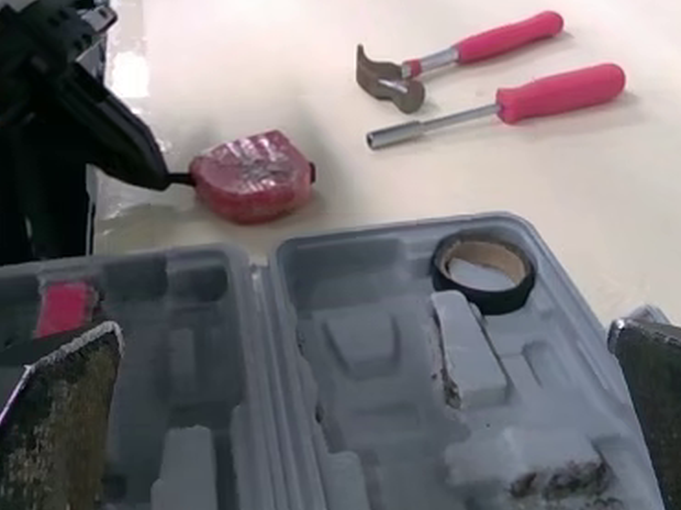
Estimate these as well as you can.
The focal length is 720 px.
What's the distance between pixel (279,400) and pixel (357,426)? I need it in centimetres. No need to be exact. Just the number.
3
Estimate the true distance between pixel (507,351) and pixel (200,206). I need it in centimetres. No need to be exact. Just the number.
18
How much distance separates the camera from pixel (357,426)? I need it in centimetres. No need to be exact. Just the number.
26
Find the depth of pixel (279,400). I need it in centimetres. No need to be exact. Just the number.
25
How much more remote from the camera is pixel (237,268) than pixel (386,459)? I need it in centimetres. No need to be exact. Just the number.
4
